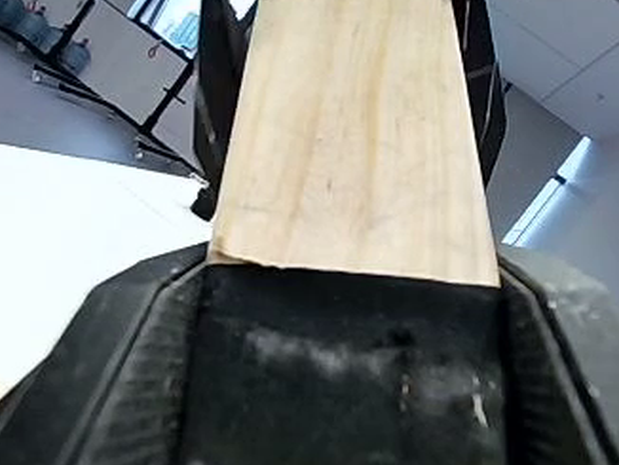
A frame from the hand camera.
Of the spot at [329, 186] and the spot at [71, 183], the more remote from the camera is the spot at [71, 183].
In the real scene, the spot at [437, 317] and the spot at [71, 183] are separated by 32.3 inches, point to point.
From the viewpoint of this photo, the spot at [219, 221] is 3.5 inches away.
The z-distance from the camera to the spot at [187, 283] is 3.1 inches.
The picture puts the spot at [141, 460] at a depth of 2.5 inches.
